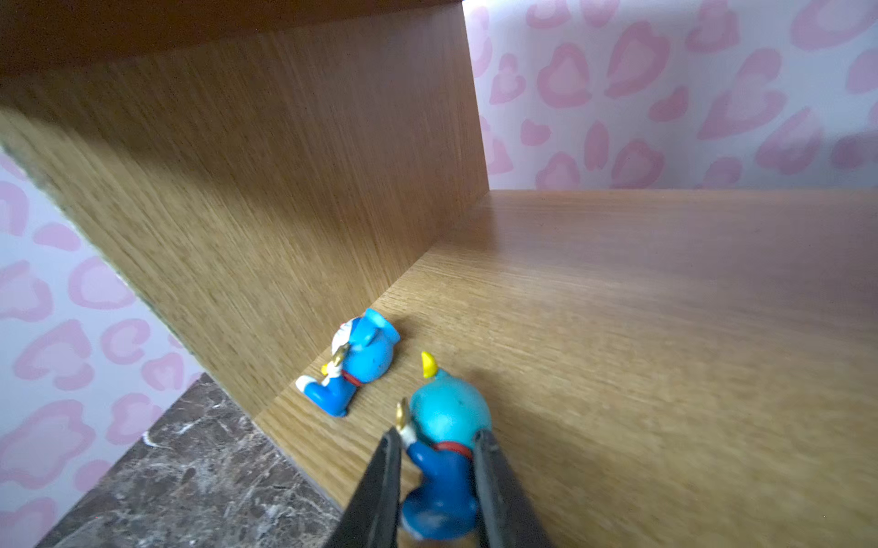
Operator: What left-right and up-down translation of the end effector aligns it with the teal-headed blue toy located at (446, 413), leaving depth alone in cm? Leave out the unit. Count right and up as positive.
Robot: (0, 1)
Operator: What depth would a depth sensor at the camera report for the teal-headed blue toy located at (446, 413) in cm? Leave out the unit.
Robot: 9
